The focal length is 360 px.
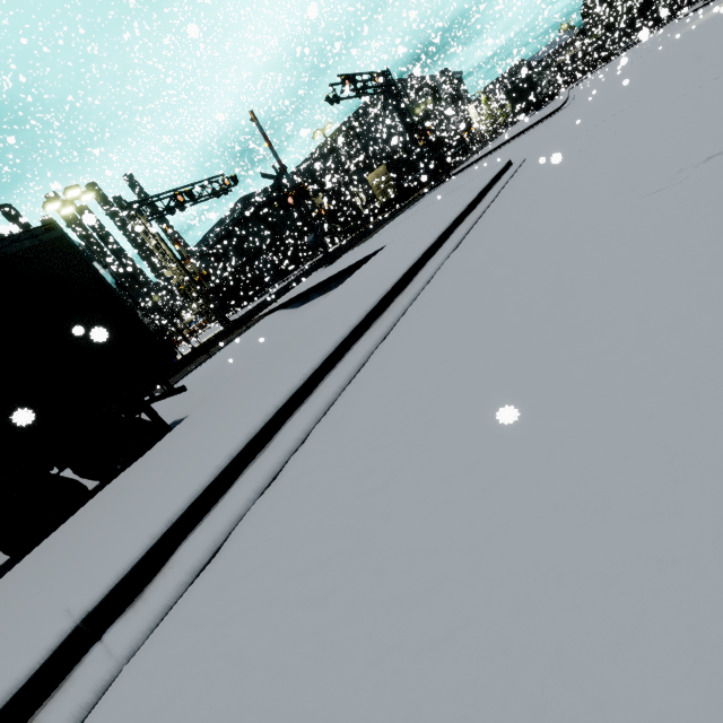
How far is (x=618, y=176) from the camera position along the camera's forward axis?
4.59 m

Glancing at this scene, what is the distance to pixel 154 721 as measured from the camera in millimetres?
1635

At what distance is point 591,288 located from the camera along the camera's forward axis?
2.63 metres

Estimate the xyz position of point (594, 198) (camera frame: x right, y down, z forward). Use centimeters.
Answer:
(282, -197, 437)

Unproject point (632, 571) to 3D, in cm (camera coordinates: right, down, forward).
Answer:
(83, 64, 111)

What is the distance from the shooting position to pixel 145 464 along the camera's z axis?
4.54 meters

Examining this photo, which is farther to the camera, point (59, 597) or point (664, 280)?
point (59, 597)

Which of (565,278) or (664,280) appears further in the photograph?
(565,278)

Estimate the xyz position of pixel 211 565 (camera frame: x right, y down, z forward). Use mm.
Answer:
(-998, 1359, 2410)

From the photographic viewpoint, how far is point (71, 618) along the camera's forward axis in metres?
2.24

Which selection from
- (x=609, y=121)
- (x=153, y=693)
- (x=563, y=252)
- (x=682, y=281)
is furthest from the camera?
(x=609, y=121)

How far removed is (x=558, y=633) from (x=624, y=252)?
2.83 meters

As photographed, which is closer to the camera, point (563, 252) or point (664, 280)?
point (664, 280)

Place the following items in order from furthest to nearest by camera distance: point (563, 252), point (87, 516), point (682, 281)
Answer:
point (87, 516) > point (563, 252) > point (682, 281)

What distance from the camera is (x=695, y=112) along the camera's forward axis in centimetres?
512

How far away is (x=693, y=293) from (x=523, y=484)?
1511 mm

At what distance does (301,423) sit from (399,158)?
4222cm

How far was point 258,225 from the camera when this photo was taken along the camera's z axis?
45844 mm

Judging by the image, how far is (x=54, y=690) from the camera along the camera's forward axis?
6.79 ft

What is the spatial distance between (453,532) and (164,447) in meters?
4.39

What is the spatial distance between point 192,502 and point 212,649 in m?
1.23

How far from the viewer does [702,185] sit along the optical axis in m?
3.05

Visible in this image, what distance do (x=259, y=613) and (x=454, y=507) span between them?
1116 mm
